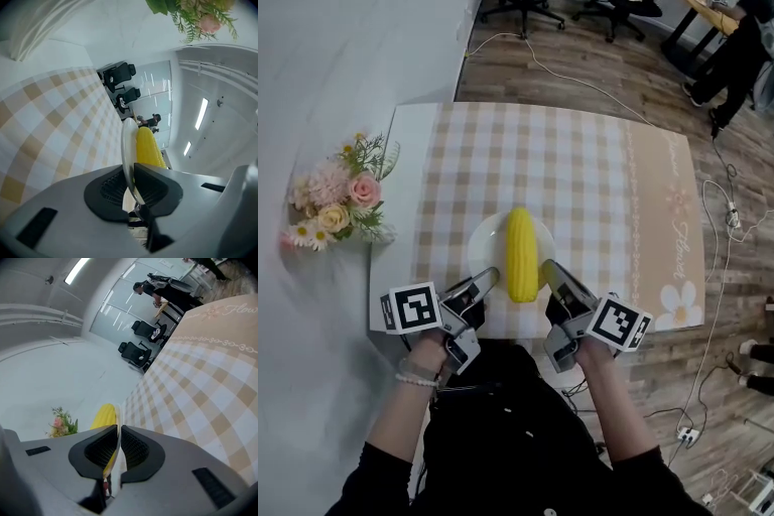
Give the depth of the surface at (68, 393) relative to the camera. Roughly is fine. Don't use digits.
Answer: forty-nine centimetres
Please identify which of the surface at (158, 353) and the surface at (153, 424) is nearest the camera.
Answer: the surface at (153, 424)
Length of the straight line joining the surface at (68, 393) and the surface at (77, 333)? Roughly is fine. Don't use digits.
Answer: two hundred eighty-three centimetres
